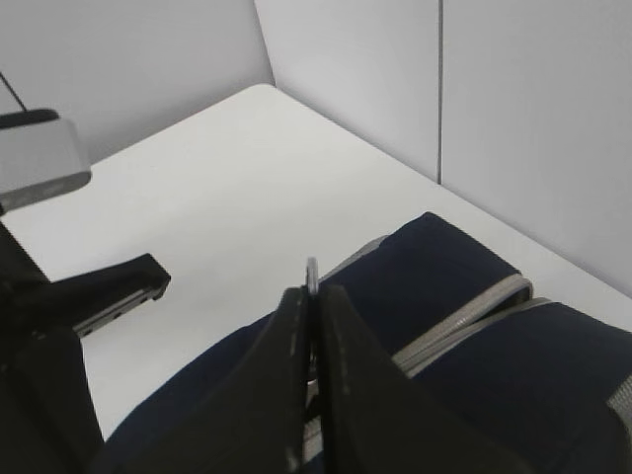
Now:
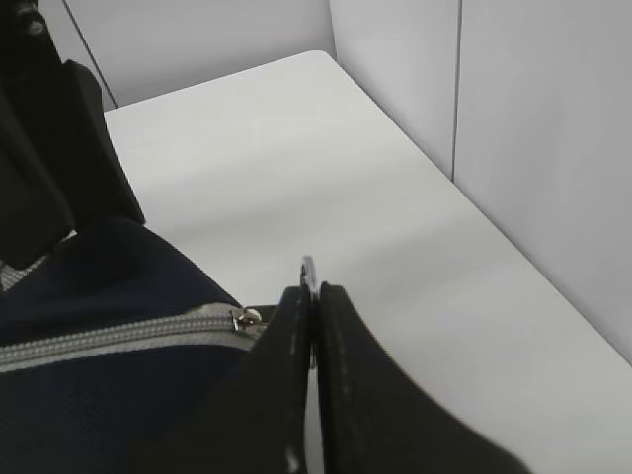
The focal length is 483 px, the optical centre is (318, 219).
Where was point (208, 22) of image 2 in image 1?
[149, 73]
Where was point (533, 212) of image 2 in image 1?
[528, 197]
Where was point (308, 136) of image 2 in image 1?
[289, 166]
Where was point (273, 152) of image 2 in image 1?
[263, 188]
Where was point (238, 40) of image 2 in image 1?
[180, 86]
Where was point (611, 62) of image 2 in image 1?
[596, 81]
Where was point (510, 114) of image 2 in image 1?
[497, 123]
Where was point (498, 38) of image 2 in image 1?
[480, 66]
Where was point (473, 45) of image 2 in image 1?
[453, 72]
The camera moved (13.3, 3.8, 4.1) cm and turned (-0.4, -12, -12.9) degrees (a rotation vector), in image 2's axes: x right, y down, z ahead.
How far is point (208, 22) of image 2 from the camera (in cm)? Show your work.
Match in image 1: (149, 73)
Lens distortion: small
With the camera's turn undone = (149, 73) rotated by (0.4, 12, 12.9) degrees = (290, 54)
Disparity in x = 290 - 208 = 82 px
Pixels from centre = 290 - 318 = -28 px
Depth = (focal length · move right - pixels from centre · move ahead) / disparity = (483 · 13.3 - (-28) · 4.1) / 82 = (6423.9 - (-114.8)) / 82 = 6538.7 / 82 = 79.7 cm
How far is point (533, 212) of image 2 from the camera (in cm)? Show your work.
Match in image 1: (528, 197)
Lens distortion: small
With the camera's turn undone = (528, 197) rotated by (0.4, 12, 12.9) degrees = (662, 256)
Disparity in x = 662 - 533 = 129 px
Pixels from centre = 662 - 318 = 344 px
Depth = (focal length · move right - pixels from centre · move ahead) / disparity = (483 · 13.3 - 344 · 4.1) / 129 = (6423.9 - 1410.4) / 129 = 5013.5 / 129 = 38.9 cm
